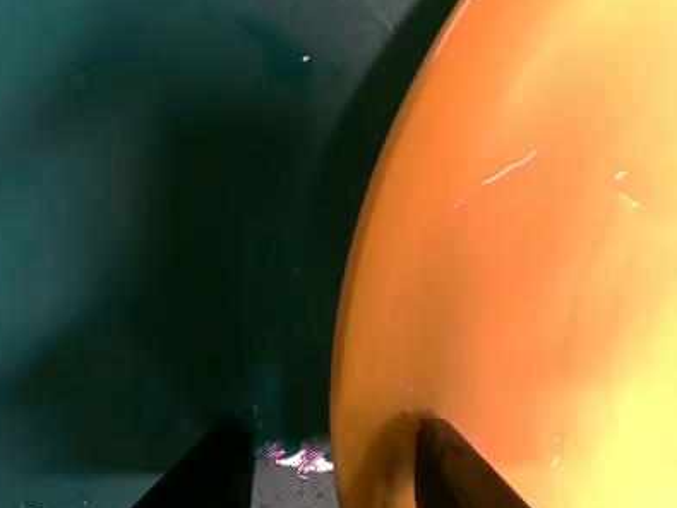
Guess how far the spot at pixel column 199, row 198 is from the lens.

88 millimetres.

What depth would a depth sensor at the camera report for the plate at column 605, row 247?

91 millimetres.

What's the distance from my viewpoint to the spot at pixel column 213, row 107?

85 millimetres.

How far back from the lens is the spot at pixel column 242, row 297?

92 millimetres.

camera to the spot at pixel column 35, row 167 distance pls

85 millimetres.

How much distance separates the camera from the spot at pixel column 557, row 12?

82 millimetres.

